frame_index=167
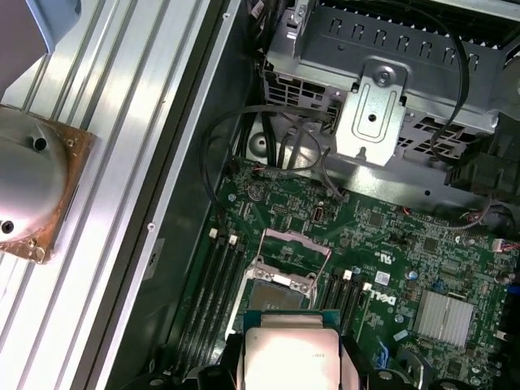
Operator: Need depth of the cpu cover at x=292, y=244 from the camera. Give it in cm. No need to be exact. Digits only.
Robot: 33
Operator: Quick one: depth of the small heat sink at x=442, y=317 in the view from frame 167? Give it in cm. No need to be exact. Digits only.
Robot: 31
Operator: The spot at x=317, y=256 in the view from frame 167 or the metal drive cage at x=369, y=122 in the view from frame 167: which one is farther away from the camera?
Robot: spot at x=317, y=256 in the view from frame 167
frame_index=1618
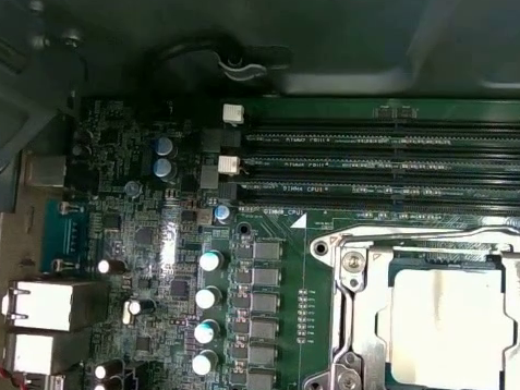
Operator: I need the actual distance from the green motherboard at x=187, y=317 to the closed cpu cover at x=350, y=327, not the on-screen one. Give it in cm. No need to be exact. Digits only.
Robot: 7
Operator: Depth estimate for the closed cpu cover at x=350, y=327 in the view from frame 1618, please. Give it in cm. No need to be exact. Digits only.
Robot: 16
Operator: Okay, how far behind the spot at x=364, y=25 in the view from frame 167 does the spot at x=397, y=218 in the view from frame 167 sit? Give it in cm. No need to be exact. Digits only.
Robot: 8
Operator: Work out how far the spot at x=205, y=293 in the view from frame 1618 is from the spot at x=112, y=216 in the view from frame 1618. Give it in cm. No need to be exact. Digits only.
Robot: 5
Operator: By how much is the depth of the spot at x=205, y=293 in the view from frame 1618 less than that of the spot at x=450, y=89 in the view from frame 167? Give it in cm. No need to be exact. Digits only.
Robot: 7
